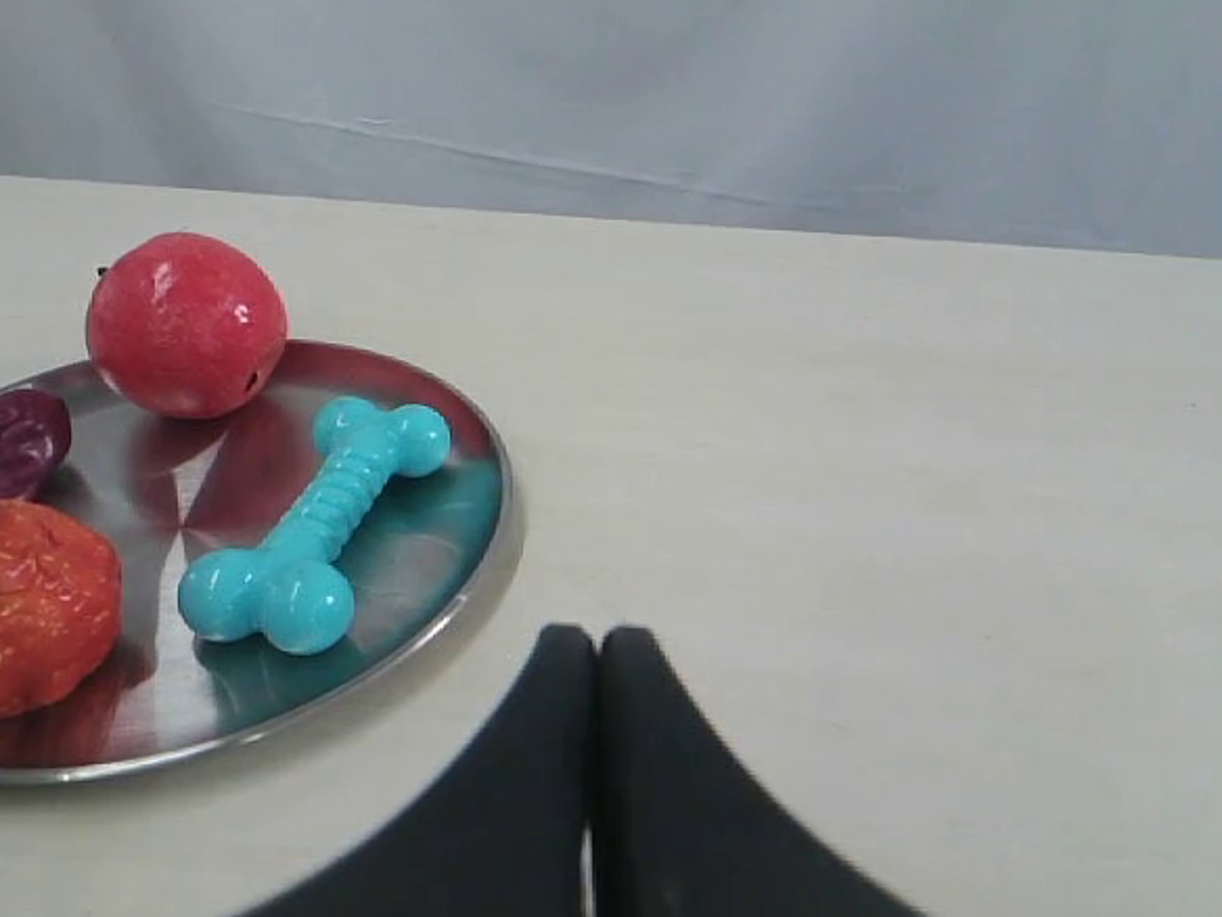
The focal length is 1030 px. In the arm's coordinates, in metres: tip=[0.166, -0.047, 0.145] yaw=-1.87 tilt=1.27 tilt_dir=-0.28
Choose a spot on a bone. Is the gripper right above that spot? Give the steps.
Bone: at (317, 526)
Going straight down, the gripper lands: below the picture
Gap right in the picture ≈ -0.101 m
Gap up in the picture ≈ 0.209 m
Picture right, in the arm's axes = (cos(yaw), sin(yaw)) = (cos(-1.87), sin(-1.87)) = (-0.295, -0.956)
Picture up, in the arm's axes = (-sin(yaw), cos(yaw)) = (0.956, -0.295)
Move = gap right · picture right + gap up · picture up = -0.101 · (-0.295, -0.956) + 0.209 · (0.956, -0.295) = (0.230, 0.035) m
New position = tip + move = (0.166, -0.047) + (0.230, 0.035) = (0.396, -0.012) m
Distance to move = √(0.230² + 0.035²) = 0.233 m
Lined up (within 0.02 m)? 0.233 ≥ 0.02, so no
